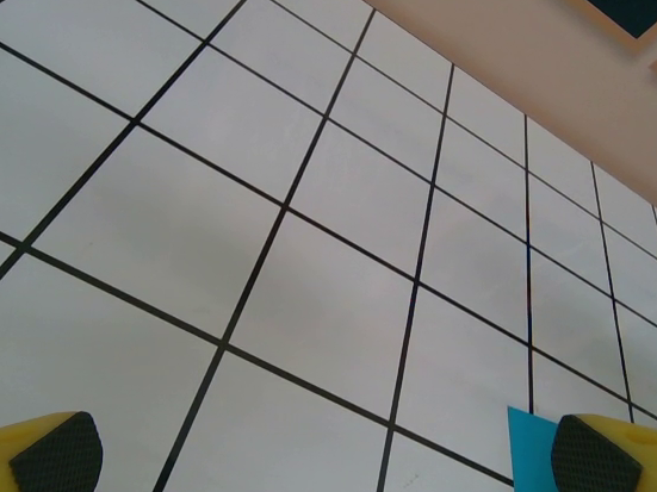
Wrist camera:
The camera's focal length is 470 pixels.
The spot at 326,369 further away than the spot at 544,187? Answer yes or no.
Answer: No
Taking depth into account, what's the distance between the spot at 180,398 and the spot at 297,35, in cm?
Answer: 31.1
How distant is the spot at 326,369 from the spot at 600,392, in cm?
Answer: 22.7
